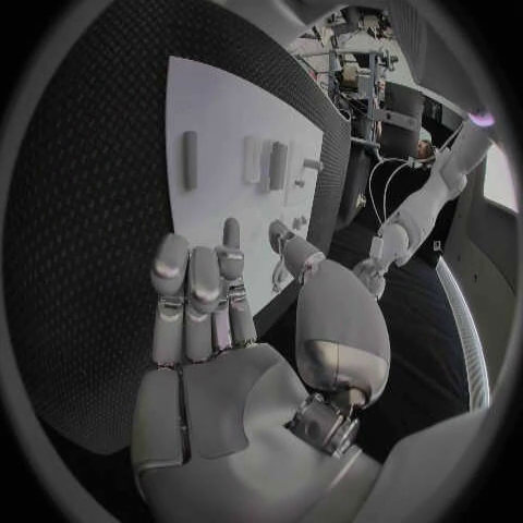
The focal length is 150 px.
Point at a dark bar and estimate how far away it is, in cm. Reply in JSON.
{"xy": [191, 159], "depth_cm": 12.7}
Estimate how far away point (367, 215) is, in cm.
226.8
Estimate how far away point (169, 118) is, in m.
0.10
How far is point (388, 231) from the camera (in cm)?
30.9
